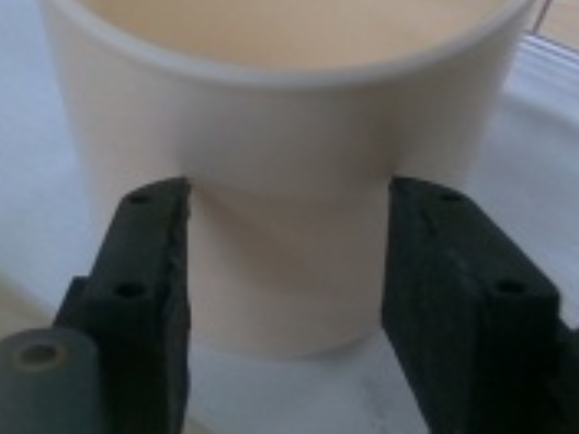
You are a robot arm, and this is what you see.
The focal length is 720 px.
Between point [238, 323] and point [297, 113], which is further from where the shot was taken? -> Point [238, 323]
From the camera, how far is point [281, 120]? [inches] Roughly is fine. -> 3 inches
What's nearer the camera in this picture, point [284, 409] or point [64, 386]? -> Point [64, 386]
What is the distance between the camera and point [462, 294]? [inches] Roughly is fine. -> 3 inches
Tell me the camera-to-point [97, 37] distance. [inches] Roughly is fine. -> 3 inches
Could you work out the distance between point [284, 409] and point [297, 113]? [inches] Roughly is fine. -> 4 inches
